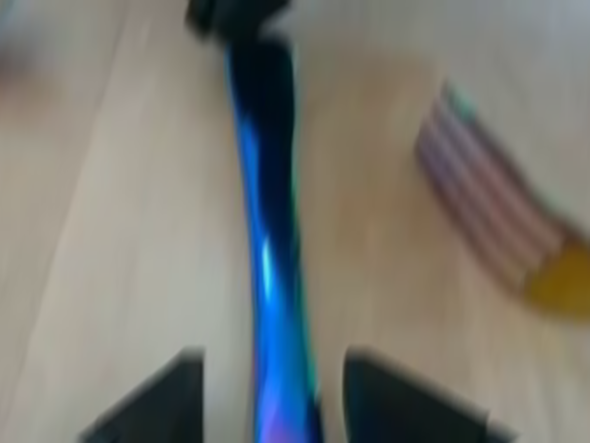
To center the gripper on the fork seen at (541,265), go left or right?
right
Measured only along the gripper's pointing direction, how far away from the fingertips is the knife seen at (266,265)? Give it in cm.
approximately 2.2 centimeters
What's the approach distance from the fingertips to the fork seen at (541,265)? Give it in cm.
approximately 1.9 centimeters
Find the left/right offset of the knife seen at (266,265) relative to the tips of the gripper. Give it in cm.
left: 0.2 centimeters
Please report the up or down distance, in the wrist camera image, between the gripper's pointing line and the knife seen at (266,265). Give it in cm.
up: 1.7 centimeters
